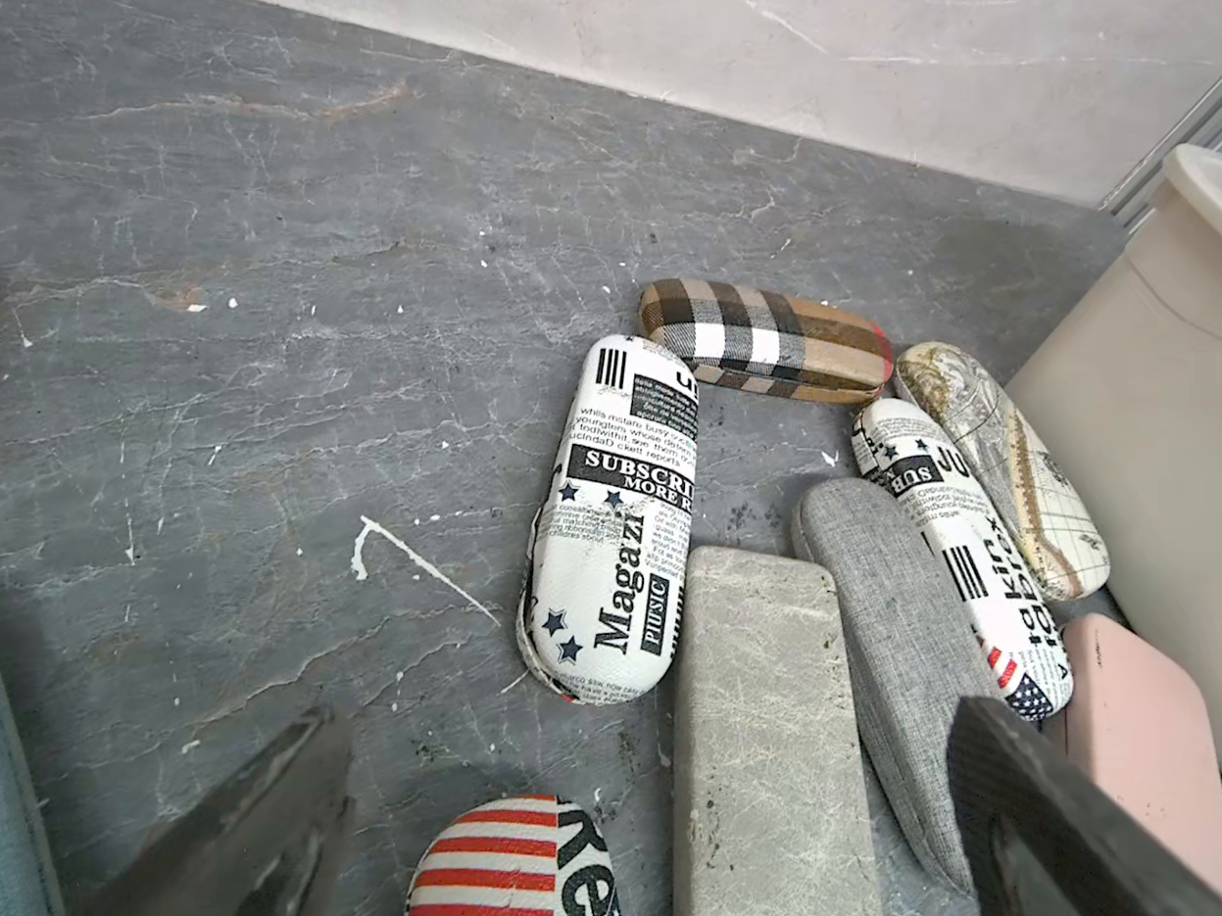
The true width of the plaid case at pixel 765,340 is 6 cm.
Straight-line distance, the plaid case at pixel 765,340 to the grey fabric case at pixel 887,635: 15 cm.
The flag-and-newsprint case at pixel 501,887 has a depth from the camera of 18 cm.
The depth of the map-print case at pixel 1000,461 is 37 cm.
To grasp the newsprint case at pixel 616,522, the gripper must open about 6 cm.
